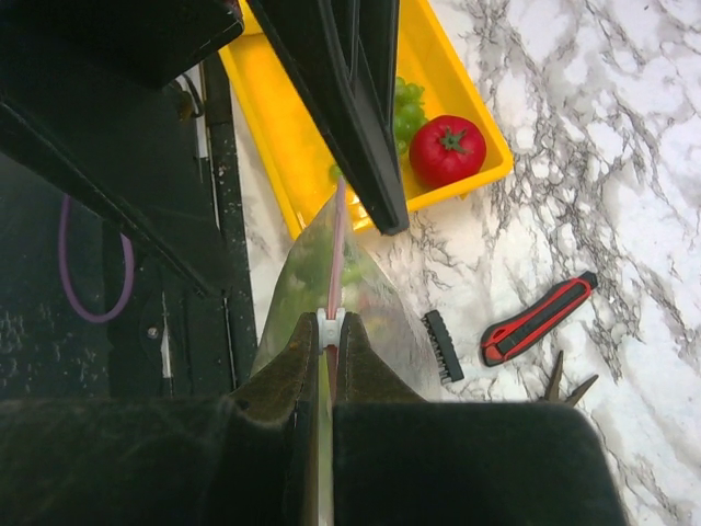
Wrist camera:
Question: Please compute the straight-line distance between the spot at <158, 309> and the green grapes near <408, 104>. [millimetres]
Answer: 354

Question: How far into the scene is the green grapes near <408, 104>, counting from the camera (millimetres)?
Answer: 480

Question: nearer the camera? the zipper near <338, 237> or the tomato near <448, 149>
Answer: zipper

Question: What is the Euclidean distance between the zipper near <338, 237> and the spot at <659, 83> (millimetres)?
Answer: 617

